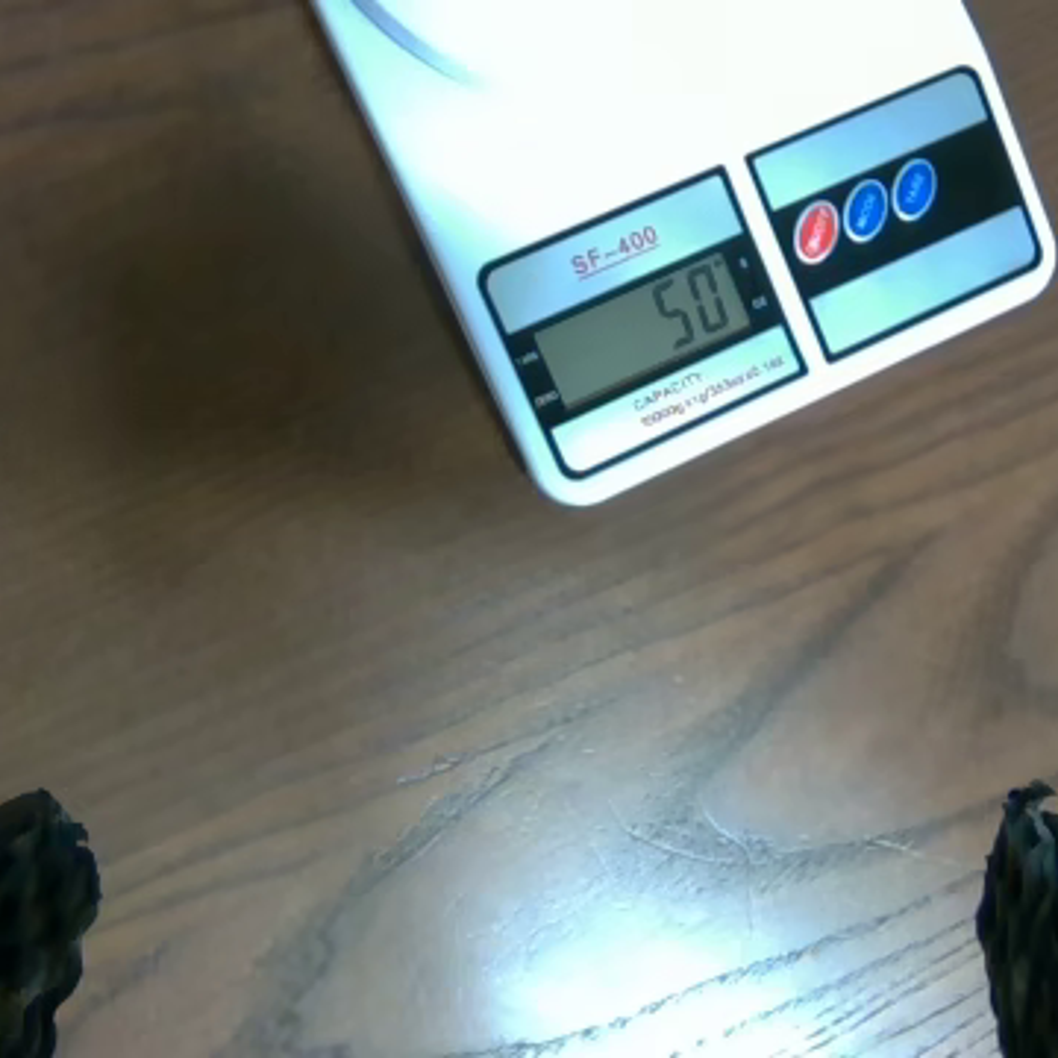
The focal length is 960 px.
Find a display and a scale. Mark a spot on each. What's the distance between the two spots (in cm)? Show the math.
Display: at (671, 318), depth: about 23.1 cm
Scale: at (718, 180), depth: about 23.2 cm
Difference in the image plane: about 3.6 cm
Depth difference = 23.2 - 23.1 = 0.1 cm
Straight-line distance = sqrt(difference in the image plane^2 + depth difference^2) = sqrt(3.6^2 + 0.1^2) = 3.6 cm
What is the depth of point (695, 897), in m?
0.242
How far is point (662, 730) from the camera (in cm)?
24.4
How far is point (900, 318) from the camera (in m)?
0.241
